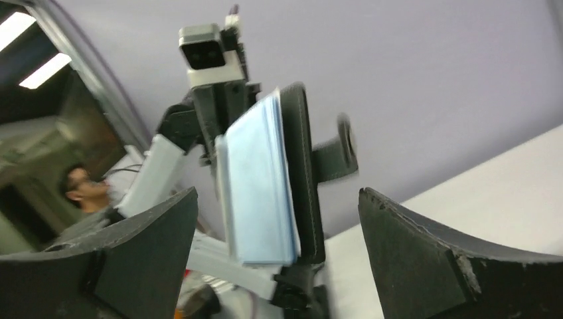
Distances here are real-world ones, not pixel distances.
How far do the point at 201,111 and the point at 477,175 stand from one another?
0.662 metres

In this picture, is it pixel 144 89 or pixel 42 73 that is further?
pixel 42 73

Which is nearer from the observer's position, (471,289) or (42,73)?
(471,289)

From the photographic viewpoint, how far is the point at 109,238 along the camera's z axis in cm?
8.3

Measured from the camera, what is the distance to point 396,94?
707 mm

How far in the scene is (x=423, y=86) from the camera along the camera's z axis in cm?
69.6

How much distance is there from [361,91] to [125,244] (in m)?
0.704

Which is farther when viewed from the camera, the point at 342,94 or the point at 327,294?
the point at 342,94

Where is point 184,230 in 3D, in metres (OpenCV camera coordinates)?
(-0.043, 0.031, 0.127)

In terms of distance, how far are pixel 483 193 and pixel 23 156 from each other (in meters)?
4.994

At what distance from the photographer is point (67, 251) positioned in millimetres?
68

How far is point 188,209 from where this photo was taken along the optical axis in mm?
134

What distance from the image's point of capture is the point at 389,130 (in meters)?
0.736

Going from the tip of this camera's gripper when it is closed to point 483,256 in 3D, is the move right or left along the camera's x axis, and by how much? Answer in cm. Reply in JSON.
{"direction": "right", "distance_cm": 4.6}

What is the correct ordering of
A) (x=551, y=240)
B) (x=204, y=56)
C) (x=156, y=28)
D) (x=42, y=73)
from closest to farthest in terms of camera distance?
1. (x=204, y=56)
2. (x=551, y=240)
3. (x=156, y=28)
4. (x=42, y=73)

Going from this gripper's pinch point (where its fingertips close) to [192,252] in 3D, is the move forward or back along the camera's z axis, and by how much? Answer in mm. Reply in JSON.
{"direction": "forward", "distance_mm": 356}

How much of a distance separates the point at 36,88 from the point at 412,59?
4.185 m

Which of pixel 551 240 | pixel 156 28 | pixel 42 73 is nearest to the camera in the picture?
pixel 551 240

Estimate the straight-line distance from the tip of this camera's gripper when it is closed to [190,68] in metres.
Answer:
0.212

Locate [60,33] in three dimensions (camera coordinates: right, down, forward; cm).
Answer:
(-53.6, -31.0, 69.5)

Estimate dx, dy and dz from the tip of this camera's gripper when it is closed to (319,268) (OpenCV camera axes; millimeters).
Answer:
(98, 247, 547)

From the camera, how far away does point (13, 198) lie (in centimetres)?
393.9

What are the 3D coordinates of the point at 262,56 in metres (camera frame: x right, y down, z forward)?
(-0.043, -0.254, 0.704)

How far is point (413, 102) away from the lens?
709 mm

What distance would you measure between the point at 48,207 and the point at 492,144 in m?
5.087

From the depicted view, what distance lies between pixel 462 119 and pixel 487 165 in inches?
4.87

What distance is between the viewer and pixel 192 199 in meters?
0.139
